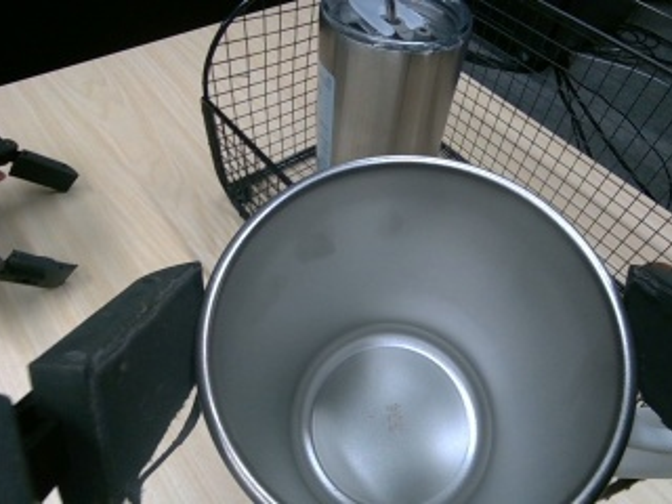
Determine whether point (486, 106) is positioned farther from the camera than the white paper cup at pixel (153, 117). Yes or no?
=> No white paper cup in this image.
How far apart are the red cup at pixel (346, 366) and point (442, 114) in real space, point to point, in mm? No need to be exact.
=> Not found.
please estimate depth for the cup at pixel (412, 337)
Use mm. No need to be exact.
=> About 121 millimetres.
